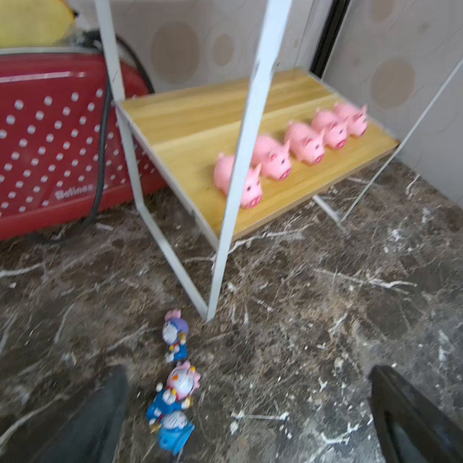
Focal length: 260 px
Hey, how wide's the pink pig at (307, 142)? Roughly is fine. Tell me briefly.
It measures about 4 cm.
distance camera the blue figurine at (176, 430)
Roughly is fine. Tell me briefly.
It's about 24 cm away.
